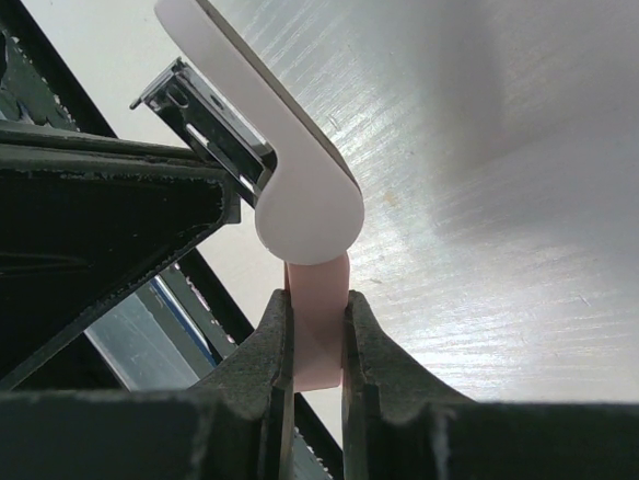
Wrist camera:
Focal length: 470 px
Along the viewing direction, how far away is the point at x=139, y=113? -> About 24.4 cm
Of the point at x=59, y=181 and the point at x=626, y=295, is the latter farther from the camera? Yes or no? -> Yes
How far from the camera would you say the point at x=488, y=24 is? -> About 10.7 cm
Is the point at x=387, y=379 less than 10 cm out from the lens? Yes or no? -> Yes
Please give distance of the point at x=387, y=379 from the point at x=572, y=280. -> About 7.6 cm
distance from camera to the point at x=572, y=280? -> About 12.7 cm
